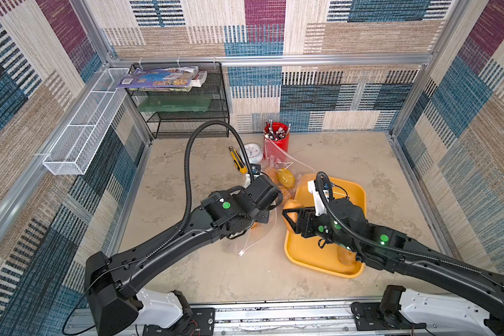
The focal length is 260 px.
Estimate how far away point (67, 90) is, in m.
0.762
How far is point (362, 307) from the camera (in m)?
0.764
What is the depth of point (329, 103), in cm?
115.4
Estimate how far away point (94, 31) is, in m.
0.852
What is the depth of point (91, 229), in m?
0.849
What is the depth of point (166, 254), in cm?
43.6
